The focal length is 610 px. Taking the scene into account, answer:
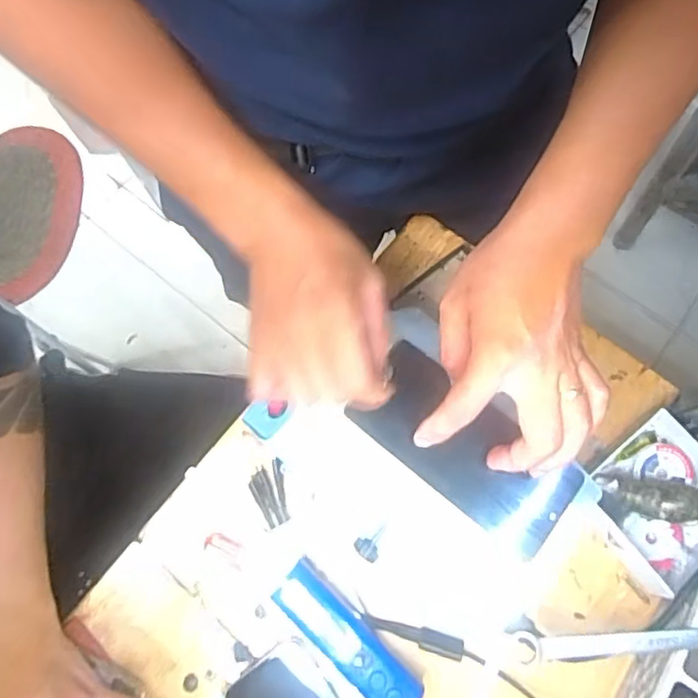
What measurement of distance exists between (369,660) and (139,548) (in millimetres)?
208

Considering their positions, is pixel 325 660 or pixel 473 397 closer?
pixel 473 397

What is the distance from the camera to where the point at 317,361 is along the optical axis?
370 mm

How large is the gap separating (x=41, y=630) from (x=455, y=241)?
47.0 cm

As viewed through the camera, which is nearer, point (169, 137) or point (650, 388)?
point (169, 137)

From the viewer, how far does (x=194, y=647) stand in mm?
517

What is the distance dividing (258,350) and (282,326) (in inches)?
1.10

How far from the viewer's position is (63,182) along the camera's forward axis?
1.435 meters

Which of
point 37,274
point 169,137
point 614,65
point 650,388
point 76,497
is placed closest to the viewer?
point 614,65

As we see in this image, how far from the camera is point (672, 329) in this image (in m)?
1.311

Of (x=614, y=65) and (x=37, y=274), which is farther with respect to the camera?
(x=37, y=274)

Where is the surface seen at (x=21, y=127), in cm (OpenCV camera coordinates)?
(-79.9, -54.8, 146.9)

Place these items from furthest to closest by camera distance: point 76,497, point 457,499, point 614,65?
point 76,497 → point 457,499 → point 614,65

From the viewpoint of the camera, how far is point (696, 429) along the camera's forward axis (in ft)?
1.708

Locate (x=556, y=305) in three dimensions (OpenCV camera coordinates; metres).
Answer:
(0.127, -0.028, 0.370)

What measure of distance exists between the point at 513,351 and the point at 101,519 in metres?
0.479

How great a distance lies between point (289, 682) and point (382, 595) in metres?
0.094

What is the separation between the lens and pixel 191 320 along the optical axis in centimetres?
136.2

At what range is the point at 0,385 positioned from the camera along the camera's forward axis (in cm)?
53.1

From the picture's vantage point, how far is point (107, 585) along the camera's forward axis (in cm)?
53.6

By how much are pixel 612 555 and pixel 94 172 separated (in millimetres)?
1362

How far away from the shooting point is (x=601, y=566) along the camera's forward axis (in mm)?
522

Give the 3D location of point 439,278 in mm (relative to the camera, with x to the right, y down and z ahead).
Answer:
(89, -72, 597)
